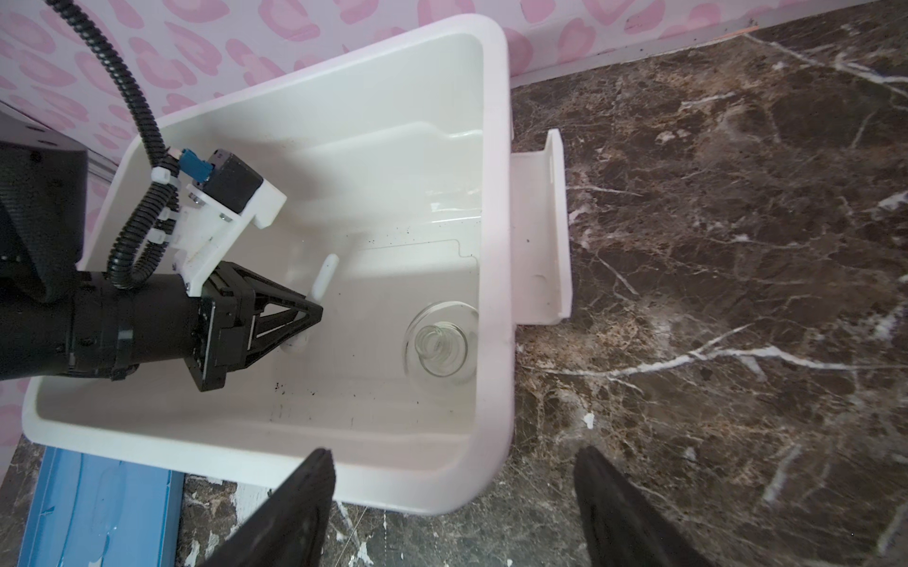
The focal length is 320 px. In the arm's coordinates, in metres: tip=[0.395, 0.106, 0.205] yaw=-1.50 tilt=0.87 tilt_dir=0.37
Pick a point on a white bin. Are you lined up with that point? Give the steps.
White bin: at (376, 134)
Spot straight below the gripper: (468, 456)
Error right in the picture ≈ -0.082 m
Error up in the picture ≈ 0.205 m
Picture right, in the arm's axes = (cos(yaw), sin(yaw)) = (cos(-1.50), sin(-1.50)) = (0.071, -0.997)
Picture up, in the arm's axes = (-sin(yaw), cos(yaw)) = (0.997, 0.071)
Move = error right × picture right + error up × picture up = -0.082 × (0.071, -0.997) + 0.205 × (0.997, 0.071) = (0.199, 0.096) m
Target = tip + move = (0.395, 0.106) + (0.199, 0.096) = (0.594, 0.202) m
Length of the move = √(0.199² + 0.096²) = 0.221 m
Lined up (within 0.02 m)? 0.221 ≥ 0.02, so no
